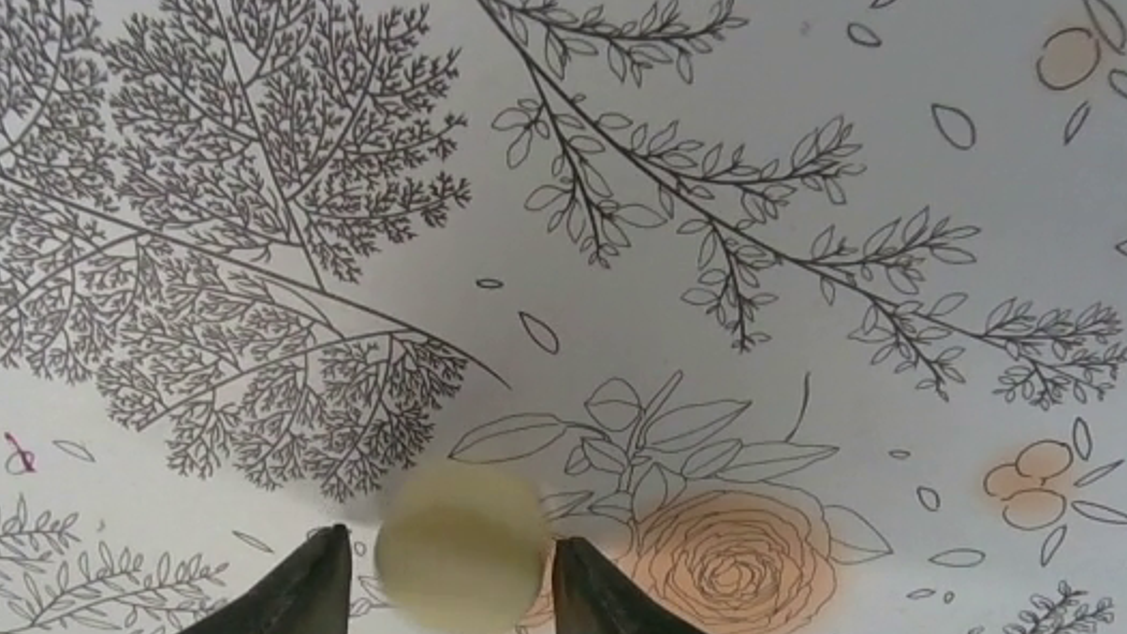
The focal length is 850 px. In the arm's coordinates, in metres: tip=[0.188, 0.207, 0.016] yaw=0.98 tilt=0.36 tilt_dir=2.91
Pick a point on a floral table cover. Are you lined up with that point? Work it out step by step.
Floral table cover: pixel (801, 185)
Where the gripper would land: (449, 548)
Error right in the image ≈ 0.049 m
Error up in the image ≈ 0.063 m
Image right, in the arm's axes = (cos(yaw), sin(yaw)) = (cos(0.98), sin(0.98)) = (0.557, 0.830)
Image up, in the arm's axes = (-sin(yaw), cos(yaw)) = (-0.830, 0.557)
Move = error right * image right + error up * image up = 0.049 * (0.557, 0.830) + 0.063 * (-0.830, 0.557) = (-0.025, 0.076) m
Target = tip + move = (0.188, 0.207) + (-0.025, 0.076) = (0.163, 0.283) m
Distance to move = sqrt((-0.025)^2 + 0.076^2) = 0.080 m
Lined up (within 0.02 m)? 0.080 >= 0.02, so no
